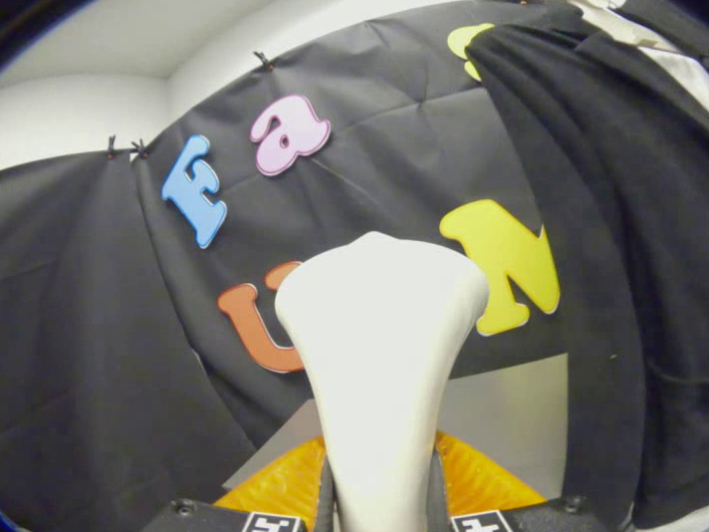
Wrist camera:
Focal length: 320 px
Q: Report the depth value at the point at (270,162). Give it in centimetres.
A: 70.1 cm
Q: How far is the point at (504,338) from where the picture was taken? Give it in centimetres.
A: 59.8 cm
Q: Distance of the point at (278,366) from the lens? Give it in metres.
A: 0.783 m
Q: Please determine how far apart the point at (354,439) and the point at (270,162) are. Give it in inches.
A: 28.6 in
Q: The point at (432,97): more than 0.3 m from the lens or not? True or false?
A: True
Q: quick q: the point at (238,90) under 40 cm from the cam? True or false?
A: False
